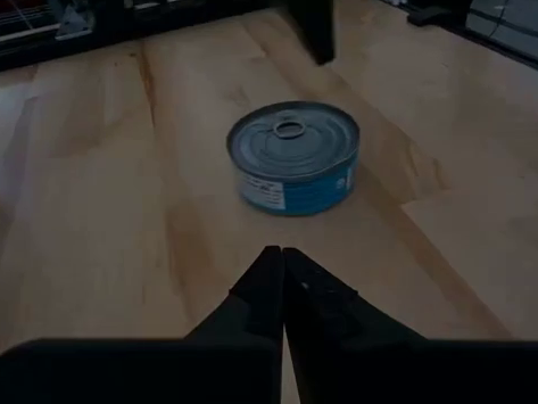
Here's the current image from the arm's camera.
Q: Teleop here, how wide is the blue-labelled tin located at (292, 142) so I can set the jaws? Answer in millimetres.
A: 74
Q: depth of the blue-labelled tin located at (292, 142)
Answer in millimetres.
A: 227
